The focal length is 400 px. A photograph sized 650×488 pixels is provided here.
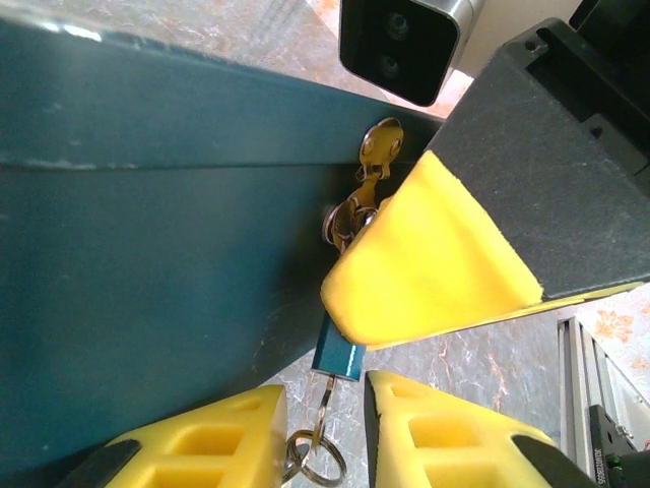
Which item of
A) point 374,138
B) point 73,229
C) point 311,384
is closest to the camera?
point 73,229

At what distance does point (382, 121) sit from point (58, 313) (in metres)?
0.073

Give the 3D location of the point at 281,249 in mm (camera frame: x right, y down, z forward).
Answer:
(-8, 1, 83)

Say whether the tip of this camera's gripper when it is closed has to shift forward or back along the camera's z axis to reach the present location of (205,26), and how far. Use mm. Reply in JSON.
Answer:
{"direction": "forward", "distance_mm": 268}

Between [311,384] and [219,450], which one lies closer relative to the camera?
[219,450]

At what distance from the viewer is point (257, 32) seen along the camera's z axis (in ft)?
1.441

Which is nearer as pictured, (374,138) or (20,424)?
(20,424)

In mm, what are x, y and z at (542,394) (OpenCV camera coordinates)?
(217, 146, 385)

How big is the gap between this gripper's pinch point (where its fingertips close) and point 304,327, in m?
0.020

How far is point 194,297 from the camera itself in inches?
2.66

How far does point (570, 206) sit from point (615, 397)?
24.26 inches

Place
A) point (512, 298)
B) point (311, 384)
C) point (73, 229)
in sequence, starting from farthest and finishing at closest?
point (311, 384), point (512, 298), point (73, 229)

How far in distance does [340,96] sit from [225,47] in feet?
1.129

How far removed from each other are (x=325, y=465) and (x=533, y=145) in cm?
16.9

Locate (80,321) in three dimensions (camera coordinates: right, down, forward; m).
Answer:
(-0.031, 0.010, 0.052)

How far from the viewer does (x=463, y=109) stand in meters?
0.076

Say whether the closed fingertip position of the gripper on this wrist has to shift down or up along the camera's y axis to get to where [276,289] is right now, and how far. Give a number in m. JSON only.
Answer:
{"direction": "up", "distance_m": 0.025}

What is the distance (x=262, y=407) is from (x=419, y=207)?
1.91 inches

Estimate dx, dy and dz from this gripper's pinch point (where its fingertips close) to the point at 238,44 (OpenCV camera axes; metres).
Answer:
(-0.081, -0.230, 0.293)

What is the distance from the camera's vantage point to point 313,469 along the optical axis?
0.179 m

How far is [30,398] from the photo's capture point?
5.1 centimetres

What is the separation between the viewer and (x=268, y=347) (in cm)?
9.7

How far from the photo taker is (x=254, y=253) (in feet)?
0.249

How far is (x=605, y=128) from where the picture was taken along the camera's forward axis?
68 millimetres

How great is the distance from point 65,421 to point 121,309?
1.8 cm

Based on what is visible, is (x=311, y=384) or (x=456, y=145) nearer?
(x=456, y=145)

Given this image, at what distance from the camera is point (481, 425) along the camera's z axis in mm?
67
